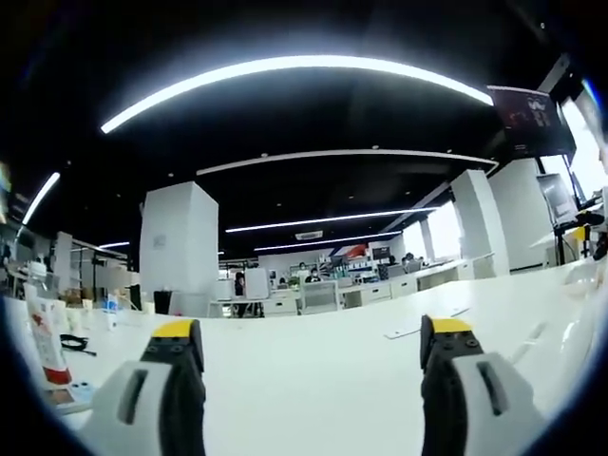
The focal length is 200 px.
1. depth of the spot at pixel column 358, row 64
1.25 metres
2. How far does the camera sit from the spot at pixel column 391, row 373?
0.25 metres
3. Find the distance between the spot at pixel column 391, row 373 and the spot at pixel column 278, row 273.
5.01 metres
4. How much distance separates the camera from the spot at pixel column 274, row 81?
1.63 metres
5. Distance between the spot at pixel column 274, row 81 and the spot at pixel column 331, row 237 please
4.65 metres
